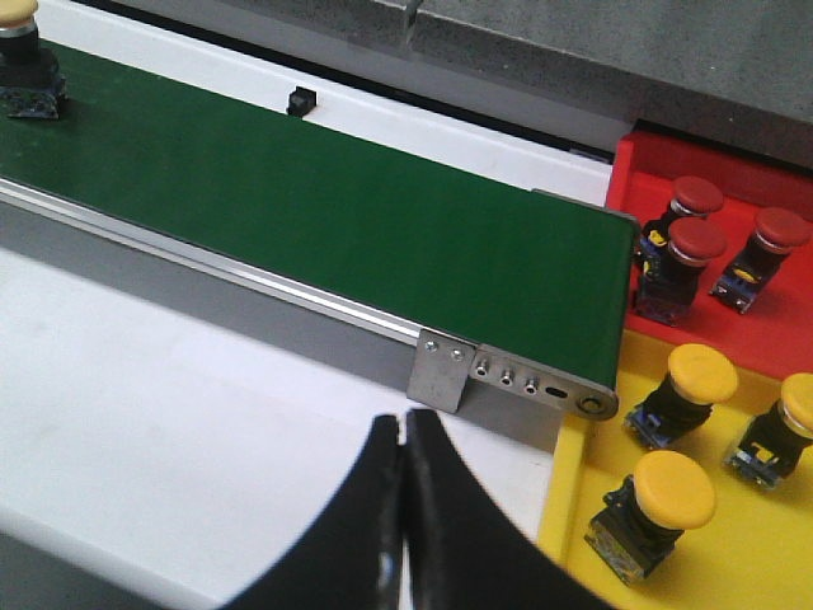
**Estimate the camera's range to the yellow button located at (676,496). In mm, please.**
about 289 mm

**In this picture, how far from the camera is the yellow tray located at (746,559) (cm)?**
about 34.9 cm

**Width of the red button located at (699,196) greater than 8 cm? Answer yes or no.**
no

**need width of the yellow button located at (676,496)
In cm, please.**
about 3.6 cm

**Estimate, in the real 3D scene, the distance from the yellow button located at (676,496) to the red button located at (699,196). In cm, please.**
about 24.1 cm

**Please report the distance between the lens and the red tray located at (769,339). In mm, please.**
about 464 mm

